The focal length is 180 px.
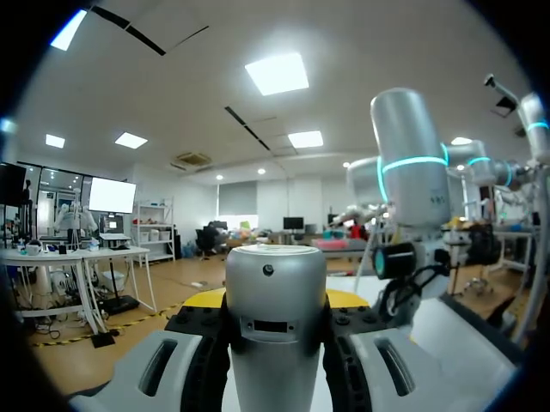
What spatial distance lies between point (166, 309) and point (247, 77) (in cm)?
286.8

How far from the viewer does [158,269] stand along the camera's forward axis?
10.215 ft

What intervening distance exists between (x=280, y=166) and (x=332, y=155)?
1.41m

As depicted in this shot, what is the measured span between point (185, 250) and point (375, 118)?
18.365 ft

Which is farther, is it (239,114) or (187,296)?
(239,114)

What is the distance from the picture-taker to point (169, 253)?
4.28 meters

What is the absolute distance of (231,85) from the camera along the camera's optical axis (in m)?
1.77

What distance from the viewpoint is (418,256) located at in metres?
0.16

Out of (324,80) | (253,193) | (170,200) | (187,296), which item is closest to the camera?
(324,80)

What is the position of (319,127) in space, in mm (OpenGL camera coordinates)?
(698, 1487, -2888)

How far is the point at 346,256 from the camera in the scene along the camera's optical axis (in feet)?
5.13

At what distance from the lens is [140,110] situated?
178.0 cm

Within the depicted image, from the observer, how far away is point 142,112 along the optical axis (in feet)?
6.00

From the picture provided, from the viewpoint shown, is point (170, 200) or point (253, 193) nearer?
point (170, 200)

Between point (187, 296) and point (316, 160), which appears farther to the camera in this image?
point (316, 160)

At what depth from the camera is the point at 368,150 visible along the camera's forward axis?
3665 mm

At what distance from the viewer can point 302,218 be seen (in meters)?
4.88

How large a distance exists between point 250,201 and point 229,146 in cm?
225.8

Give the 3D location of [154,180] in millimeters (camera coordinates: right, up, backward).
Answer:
(-3389, 863, -4049)

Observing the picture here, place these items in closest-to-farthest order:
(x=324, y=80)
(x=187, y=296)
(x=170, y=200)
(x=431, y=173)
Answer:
(x=431, y=173)
(x=324, y=80)
(x=187, y=296)
(x=170, y=200)

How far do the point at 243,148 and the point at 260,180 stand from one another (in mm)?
1834

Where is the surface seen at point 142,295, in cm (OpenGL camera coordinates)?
(-191.4, -116.6, -180.9)

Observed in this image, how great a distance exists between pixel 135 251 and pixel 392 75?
339.9 cm
